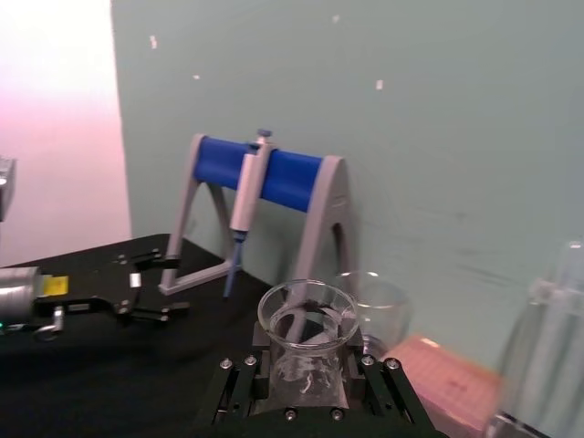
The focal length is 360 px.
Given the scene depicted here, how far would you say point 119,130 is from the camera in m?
1.011

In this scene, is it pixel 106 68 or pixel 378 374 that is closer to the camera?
pixel 378 374

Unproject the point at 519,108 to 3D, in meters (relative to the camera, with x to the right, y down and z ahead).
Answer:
(0.226, -0.109, 0.349)

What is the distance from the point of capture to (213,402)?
122 mm

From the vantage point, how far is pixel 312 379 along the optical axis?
14.1cm

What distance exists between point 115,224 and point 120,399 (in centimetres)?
78.0

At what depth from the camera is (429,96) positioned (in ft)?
1.342

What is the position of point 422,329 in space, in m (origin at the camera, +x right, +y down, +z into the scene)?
(0.175, 0.146, 0.471)

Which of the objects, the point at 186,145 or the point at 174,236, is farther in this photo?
the point at 186,145

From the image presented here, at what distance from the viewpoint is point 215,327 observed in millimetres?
538

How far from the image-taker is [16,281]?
0.344m

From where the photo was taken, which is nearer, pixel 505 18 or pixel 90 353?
pixel 505 18

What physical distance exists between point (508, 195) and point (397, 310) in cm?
17.1

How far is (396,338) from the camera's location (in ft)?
1.449

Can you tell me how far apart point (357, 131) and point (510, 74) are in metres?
0.187

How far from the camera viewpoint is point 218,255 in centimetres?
79.0

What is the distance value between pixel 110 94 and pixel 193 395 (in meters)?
0.867

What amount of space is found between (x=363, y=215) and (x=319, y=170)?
12.2 centimetres

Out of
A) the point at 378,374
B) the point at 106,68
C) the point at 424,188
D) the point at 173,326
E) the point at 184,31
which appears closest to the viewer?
the point at 378,374

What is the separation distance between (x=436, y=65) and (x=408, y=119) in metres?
0.066

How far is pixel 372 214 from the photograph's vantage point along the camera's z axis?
19.44 inches

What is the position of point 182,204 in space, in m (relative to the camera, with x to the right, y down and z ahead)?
(-0.177, -0.024, 0.595)

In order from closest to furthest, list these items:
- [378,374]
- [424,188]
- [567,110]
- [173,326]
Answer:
1. [378,374]
2. [567,110]
3. [424,188]
4. [173,326]
